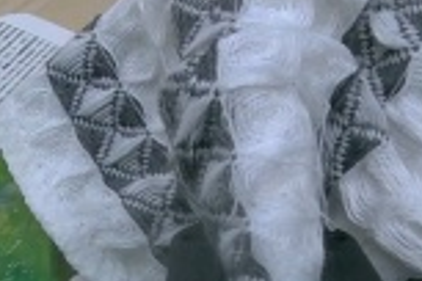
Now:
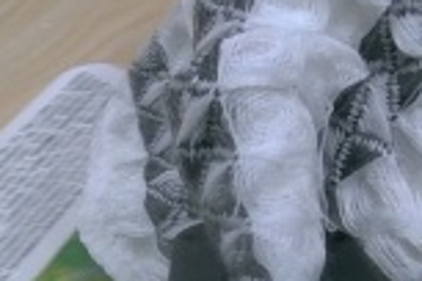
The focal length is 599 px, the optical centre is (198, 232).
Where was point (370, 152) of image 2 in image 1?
moved
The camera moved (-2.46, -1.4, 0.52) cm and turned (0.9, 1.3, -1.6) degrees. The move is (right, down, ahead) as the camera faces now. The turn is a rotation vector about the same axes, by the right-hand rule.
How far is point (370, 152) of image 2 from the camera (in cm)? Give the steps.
Match in image 1: it moved, so can't triangulate
Estimated depth: about 8.2 cm
